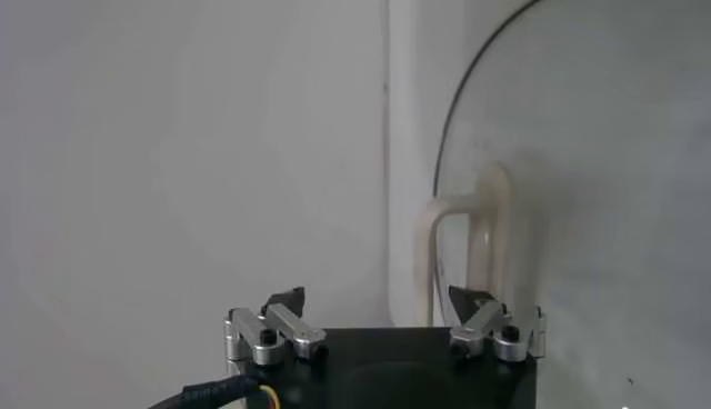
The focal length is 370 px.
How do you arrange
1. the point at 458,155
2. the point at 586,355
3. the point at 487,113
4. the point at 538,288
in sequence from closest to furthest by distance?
the point at 586,355 → the point at 538,288 → the point at 487,113 → the point at 458,155

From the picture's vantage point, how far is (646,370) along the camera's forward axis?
0.460 ft

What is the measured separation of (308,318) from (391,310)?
5.17 inches

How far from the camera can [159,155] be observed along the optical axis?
478 millimetres

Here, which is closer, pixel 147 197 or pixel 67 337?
pixel 147 197

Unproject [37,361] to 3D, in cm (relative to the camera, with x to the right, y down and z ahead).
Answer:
(-46.3, 21.9, 52.9)

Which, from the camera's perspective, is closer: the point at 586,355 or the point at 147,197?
the point at 586,355

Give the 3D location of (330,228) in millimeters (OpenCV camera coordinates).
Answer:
(-37, 26, 538)

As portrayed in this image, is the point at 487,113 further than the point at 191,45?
No

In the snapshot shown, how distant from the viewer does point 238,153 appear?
19.37 inches

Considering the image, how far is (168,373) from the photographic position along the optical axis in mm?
564

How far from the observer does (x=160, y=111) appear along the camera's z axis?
1.525 feet

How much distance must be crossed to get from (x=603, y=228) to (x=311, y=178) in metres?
0.400

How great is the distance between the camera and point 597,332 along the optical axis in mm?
163

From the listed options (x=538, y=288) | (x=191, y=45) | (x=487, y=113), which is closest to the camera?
(x=538, y=288)

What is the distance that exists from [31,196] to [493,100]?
0.561 metres

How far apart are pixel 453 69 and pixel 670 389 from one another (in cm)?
24.1

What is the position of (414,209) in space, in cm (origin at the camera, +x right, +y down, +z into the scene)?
(6.6, -0.1, 40.8)

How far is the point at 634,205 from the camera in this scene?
14.0 cm

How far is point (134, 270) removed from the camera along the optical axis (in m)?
0.514

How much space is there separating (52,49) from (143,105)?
0.364 feet

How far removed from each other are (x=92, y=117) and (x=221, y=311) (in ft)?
1.022

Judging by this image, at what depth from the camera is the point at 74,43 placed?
0.431m
